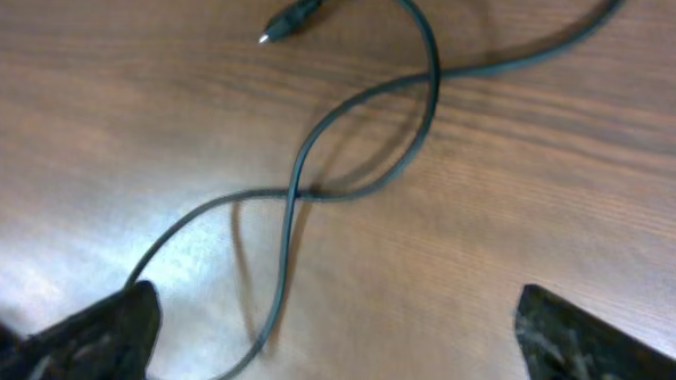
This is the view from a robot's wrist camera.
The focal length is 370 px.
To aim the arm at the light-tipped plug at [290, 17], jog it 3 cm to the left and 6 cm up.
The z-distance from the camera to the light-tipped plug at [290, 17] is 24 cm.
